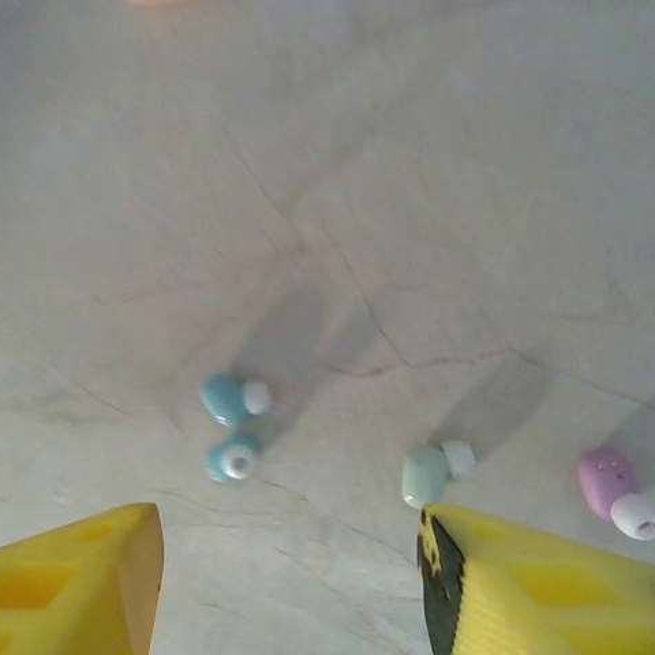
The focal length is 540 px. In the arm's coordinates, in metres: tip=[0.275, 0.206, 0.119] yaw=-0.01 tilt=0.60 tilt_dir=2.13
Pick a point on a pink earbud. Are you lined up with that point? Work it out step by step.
Pink earbud: at (612, 489)
Where the gripper would land, going straight down: (391, 437)
Gap right in the image ≈ 0.067 m
Gap up in the image ≈ -0.010 m
Image right, in the arm's axes = (cos(yaw), sin(yaw)) = (cos(-0.01), sin(-0.01)) = (1.000, -0.010)
Image up, in the arm's axes = (-sin(yaw), cos(yaw)) = (0.010, 1.000)
Move = gap right × image right + gap up × image up = 0.067 × (1.000, -0.010) + (-0.010) × (0.010, 1.000) = (0.067, -0.011) m
Goal = tip + move = (0.275, 0.206) + (0.067, -0.011) = (0.342, 0.195) m
Length of the move = √(0.067² + (-0.011)²) = 0.068 m
Lined up (within 0.02 m)? 0.068 ≥ 0.02, so no
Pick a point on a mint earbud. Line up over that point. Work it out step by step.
Mint earbud: at (429, 476)
Where the gripper would land, going straight down: (391, 437)
Gap right in the image ≈ 0.013 m
Gap up in the image ≈ -0.013 m
Image right, in the arm's axes = (cos(yaw), sin(yaw)) = (cos(-0.01), sin(-0.01)) = (1.000, -0.010)
Image up, in the arm's axes = (-sin(yaw), cos(yaw)) = (0.010, 1.000)
Move = gap right × image right + gap up × image up = 0.013 × (1.000, -0.010) + (-0.013) × (0.010, 1.000) = (0.013, -0.013) m
Goal = tip + move = (0.275, 0.206) + (0.013, -0.013) = (0.288, 0.193) m
Length of the move = √(0.013² + (-0.013)²) = 0.018 m
Already lined up (within 0.02 m)? 0.018 < 0.02, so yes
